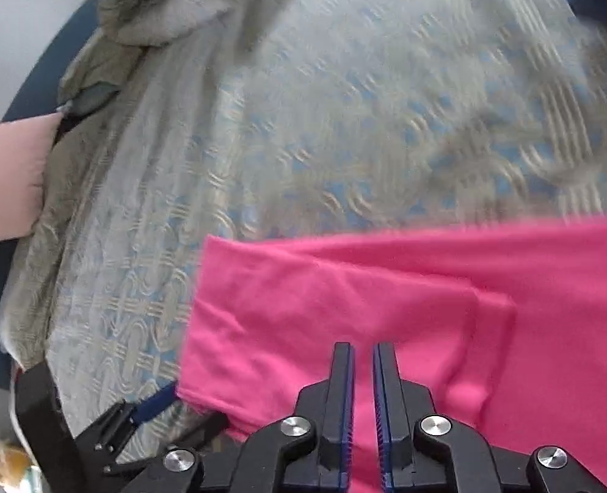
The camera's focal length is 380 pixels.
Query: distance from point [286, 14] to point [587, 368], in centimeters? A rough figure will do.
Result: Looks like 55 centimeters.
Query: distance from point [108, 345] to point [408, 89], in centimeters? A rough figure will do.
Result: Looks like 46 centimeters.
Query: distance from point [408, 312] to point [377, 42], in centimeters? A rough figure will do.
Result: Looks like 27 centimeters.
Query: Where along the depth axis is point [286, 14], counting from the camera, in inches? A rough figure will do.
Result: Roughly 19 inches.
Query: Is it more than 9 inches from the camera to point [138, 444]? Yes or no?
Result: Yes.
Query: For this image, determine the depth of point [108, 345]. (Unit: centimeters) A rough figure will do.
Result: Its depth is about 44 centimeters.
